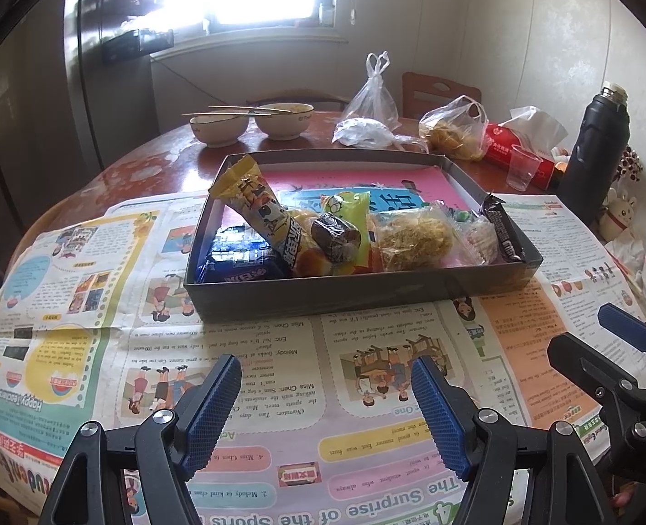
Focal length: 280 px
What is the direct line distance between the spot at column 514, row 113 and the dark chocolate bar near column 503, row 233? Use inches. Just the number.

18.0

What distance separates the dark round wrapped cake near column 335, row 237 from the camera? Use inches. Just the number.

7.2

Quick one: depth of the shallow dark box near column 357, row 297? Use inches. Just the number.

7.7

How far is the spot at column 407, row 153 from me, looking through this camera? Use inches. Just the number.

14.2

